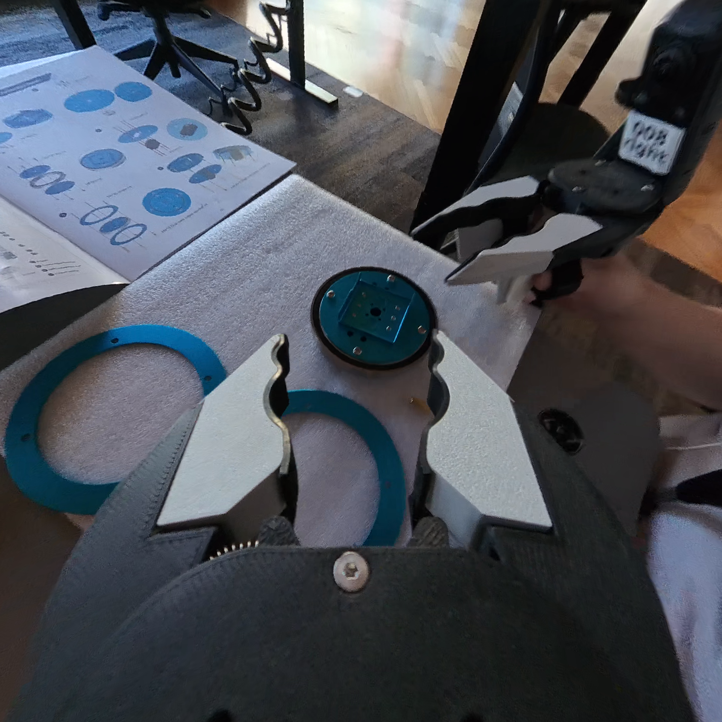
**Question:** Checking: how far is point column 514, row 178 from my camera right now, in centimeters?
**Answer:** About 23.0 centimeters from the camera.

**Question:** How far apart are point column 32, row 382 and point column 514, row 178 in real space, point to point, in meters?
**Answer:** The distance is about 0.356 meters.

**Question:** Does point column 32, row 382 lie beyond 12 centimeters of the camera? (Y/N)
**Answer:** Y

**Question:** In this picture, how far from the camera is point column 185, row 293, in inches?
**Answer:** The camera is 9.1 inches from point column 185, row 293.

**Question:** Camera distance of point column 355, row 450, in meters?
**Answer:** Maybe 0.193 meters.

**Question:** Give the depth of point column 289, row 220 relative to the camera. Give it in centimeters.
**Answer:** Somewhere near 28.3 centimeters.

